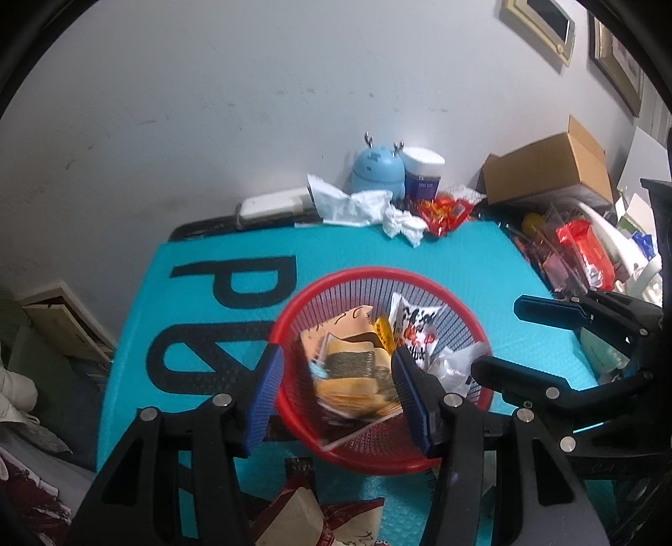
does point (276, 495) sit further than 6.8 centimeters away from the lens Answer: yep
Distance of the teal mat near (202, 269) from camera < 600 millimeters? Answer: yep
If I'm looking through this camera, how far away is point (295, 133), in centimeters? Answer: 34.6
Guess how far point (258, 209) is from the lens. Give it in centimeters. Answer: 37.0
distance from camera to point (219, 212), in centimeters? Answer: 41.3
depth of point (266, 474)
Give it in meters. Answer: 0.161
